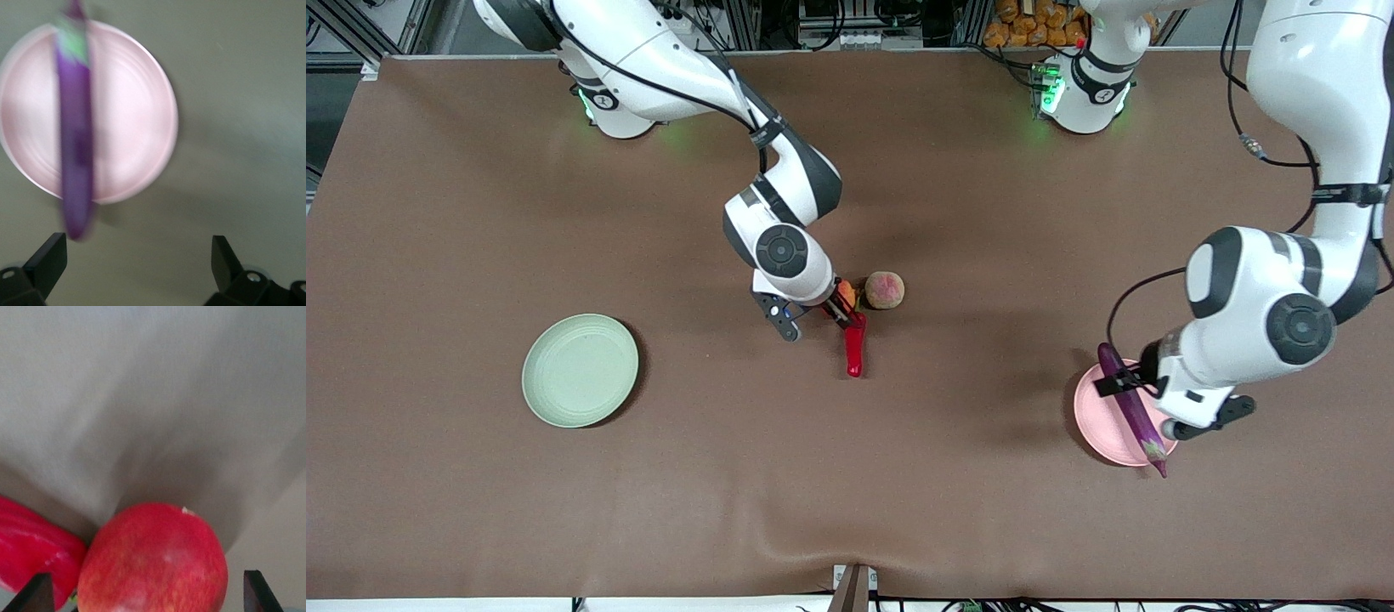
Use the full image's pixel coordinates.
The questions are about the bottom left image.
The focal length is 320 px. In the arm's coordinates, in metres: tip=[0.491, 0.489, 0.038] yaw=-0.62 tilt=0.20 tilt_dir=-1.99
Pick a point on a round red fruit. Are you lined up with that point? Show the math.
Round red fruit: pixel (151, 579)
Spot straight below the gripper: (148, 577)
Error right in the image ≈ 0.002 m
Error up in the image ≈ 0.020 m
Image right, in the arm's axes = (cos(yaw), sin(yaw)) = (cos(-0.62), sin(-0.62)) = (0.814, -0.581)
Image up, in the arm's axes = (-sin(yaw), cos(yaw)) = (0.581, 0.814)
Move = error right · image right + error up · image up = 0.002 · (0.814, -0.581) + 0.020 · (0.581, 0.814) = (0.013, 0.015) m
Target = tip + move = (0.491, 0.489) + (0.013, 0.015) = (0.504, 0.504) m
Length of the move = √(0.013² + 0.015²) = 0.01985 m
Lined up (within 0.02 m)? 0.01985 < 0.02, so yes
